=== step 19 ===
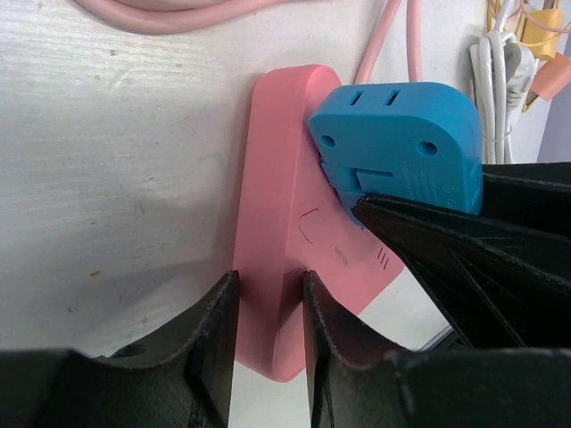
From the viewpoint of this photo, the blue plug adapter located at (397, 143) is 11 cm away.
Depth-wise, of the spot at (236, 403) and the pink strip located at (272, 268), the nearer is the pink strip located at (272, 268).
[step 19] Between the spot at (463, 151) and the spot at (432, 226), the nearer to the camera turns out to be the spot at (463, 151).
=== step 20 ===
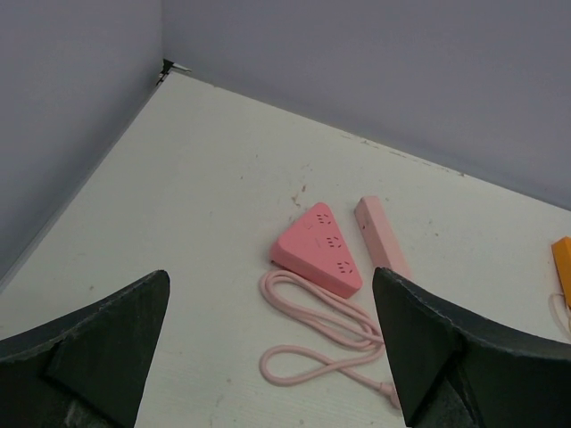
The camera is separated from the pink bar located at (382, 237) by 53 cm.
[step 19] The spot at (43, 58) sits 11 cm from the camera.
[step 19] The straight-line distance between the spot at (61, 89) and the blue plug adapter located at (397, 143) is 11 cm.
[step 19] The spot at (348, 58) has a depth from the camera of 19 cm.
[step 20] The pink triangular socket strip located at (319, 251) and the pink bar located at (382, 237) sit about 11 cm from each other.
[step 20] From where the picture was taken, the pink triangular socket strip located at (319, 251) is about 48 cm away.
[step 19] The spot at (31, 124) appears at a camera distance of 11 cm.
